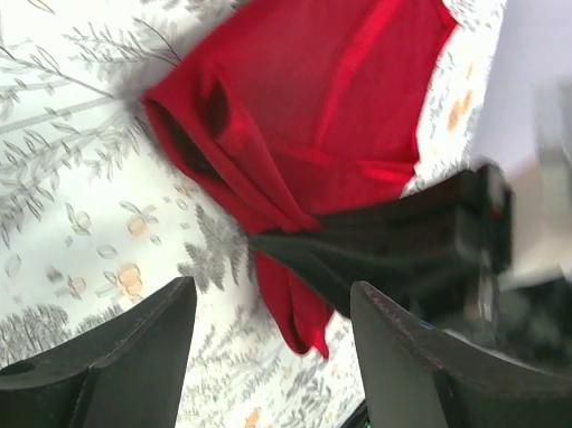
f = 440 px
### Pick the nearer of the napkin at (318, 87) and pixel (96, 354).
pixel (96, 354)

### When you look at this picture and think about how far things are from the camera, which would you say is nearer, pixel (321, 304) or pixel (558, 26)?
pixel (321, 304)

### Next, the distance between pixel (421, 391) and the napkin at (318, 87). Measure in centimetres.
23.0 centimeters

